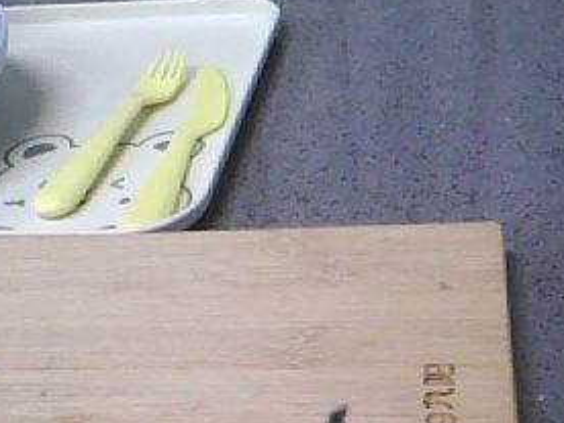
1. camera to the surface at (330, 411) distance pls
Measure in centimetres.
32.0
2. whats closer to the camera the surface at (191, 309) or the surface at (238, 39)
surface at (191, 309)
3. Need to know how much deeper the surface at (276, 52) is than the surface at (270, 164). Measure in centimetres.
11.3
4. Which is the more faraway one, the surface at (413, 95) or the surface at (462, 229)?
surface at (413, 95)
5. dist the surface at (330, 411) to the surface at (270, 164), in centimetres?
19.5
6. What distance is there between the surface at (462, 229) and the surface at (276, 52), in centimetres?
24.6
